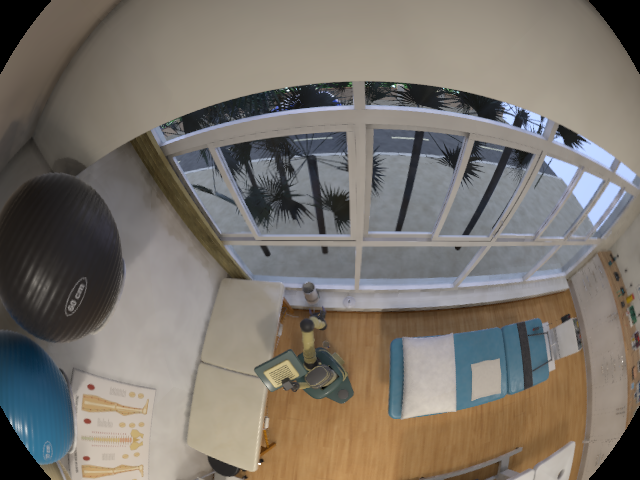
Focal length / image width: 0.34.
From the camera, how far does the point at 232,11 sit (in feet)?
0.615

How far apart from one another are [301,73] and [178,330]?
188.5 centimetres

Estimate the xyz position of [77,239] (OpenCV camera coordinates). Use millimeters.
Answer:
(-647, -1, 315)

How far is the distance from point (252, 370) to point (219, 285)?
96.6 centimetres

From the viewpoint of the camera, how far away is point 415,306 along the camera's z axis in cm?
213.6

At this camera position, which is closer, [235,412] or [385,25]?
[385,25]

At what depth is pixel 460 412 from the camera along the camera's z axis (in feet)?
4.685

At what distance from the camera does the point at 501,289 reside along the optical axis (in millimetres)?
2021

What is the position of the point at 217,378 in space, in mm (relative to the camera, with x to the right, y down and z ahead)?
(-881, 1191, 1457)

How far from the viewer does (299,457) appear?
1.399 meters

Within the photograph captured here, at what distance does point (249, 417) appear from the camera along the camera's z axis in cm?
124.8

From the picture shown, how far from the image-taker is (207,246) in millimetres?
1753

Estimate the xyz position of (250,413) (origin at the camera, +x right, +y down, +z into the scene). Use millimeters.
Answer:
(-550, 1372, 1270)

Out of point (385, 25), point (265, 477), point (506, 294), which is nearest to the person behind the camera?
point (385, 25)

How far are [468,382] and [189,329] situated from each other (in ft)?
7.618

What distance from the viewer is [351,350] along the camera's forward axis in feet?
6.861

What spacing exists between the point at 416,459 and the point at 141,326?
2.726 metres

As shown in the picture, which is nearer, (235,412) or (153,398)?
(153,398)

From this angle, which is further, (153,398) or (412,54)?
(153,398)

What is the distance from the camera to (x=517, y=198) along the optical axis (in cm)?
102.5

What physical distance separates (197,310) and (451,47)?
2.205 meters

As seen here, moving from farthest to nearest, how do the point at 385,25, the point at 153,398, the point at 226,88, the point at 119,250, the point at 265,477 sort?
1. the point at 265,477
2. the point at 153,398
3. the point at 119,250
4. the point at 226,88
5. the point at 385,25

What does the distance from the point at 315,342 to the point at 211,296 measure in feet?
3.941
